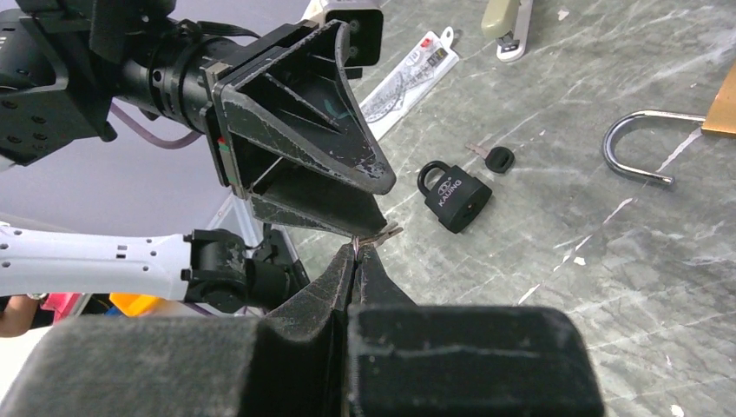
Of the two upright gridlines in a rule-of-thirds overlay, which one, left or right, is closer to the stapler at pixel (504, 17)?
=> right
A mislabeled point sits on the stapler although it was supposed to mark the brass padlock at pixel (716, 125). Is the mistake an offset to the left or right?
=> left
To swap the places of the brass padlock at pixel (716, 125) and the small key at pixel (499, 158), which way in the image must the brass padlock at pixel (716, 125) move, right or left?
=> left
